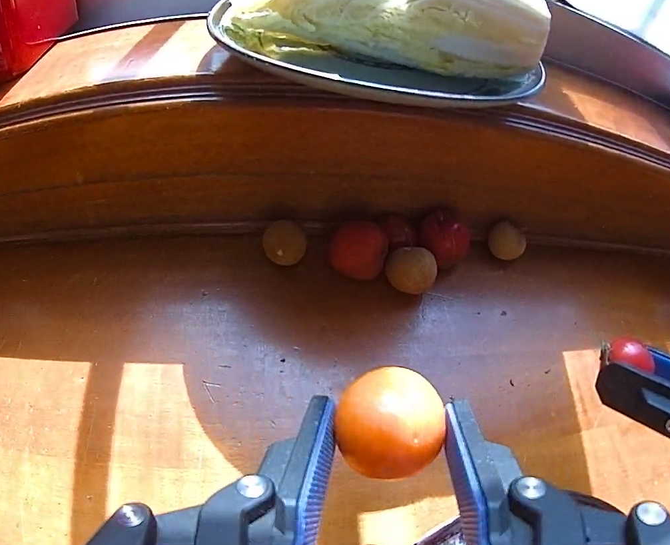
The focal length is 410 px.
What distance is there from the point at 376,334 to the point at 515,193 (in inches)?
4.74

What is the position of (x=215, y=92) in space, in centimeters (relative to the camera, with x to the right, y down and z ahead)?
(-5.8, -8.4, 17.3)

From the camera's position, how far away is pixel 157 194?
212 mm

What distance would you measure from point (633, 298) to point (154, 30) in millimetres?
380

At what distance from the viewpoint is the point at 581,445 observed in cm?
18.0

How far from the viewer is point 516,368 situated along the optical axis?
20.5 centimetres

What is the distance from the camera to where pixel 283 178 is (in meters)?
0.213

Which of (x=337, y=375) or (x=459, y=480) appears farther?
(x=337, y=375)

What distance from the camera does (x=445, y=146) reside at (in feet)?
0.657

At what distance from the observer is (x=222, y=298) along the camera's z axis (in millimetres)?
214

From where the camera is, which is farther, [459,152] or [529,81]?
[459,152]

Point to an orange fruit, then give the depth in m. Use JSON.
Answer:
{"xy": [390, 423], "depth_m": 0.101}

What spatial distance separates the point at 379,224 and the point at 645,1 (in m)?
0.297

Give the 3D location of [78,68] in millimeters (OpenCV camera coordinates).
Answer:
(-148, -116, 177)

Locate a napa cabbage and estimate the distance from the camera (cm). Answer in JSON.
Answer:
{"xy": [397, 20], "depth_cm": 14.5}

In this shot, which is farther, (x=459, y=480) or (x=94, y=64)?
(x=94, y=64)

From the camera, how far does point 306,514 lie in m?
0.073

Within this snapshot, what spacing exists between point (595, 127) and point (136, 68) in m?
0.257

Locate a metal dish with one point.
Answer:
[377, 80]

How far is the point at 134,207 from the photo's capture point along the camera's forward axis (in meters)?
0.218
